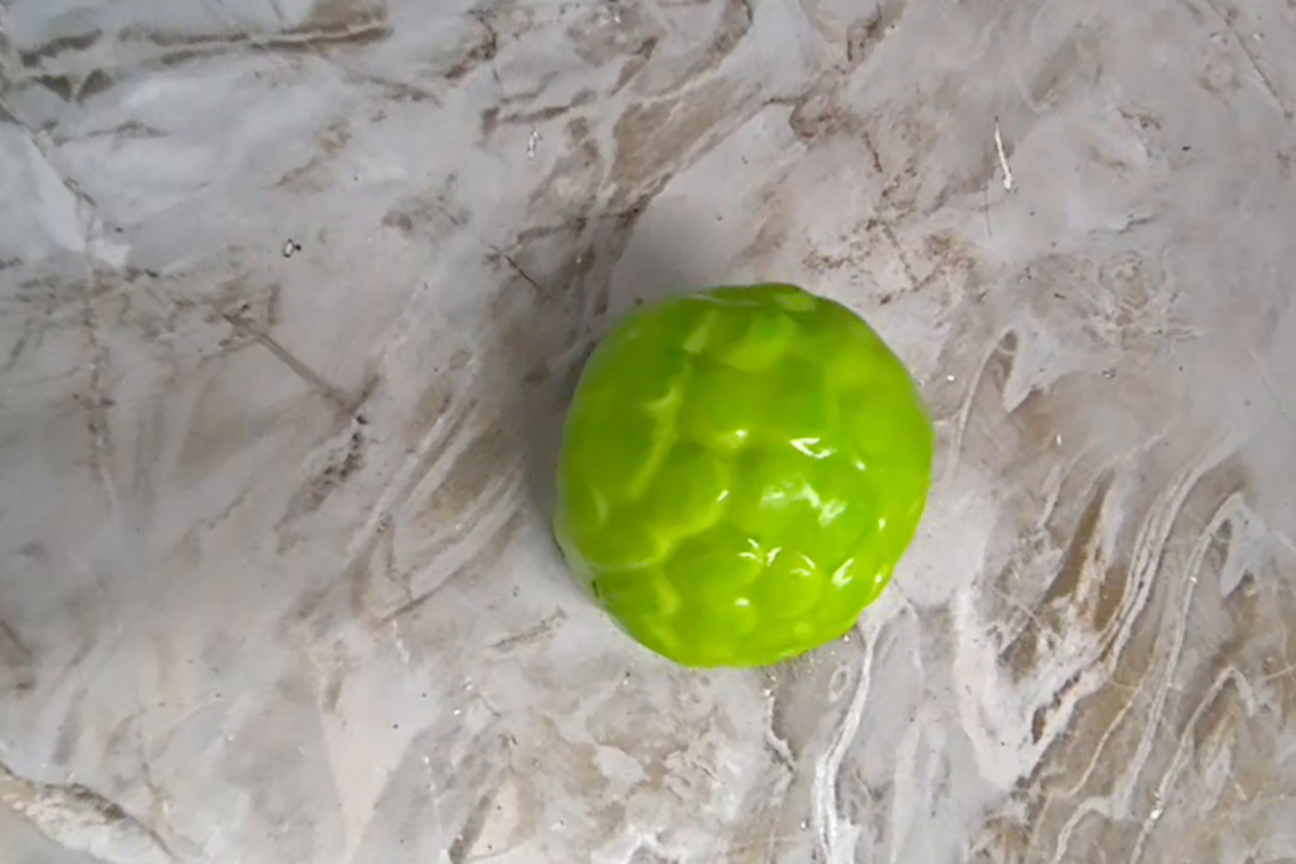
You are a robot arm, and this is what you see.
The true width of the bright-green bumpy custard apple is three inches.
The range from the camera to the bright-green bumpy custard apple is eight inches.
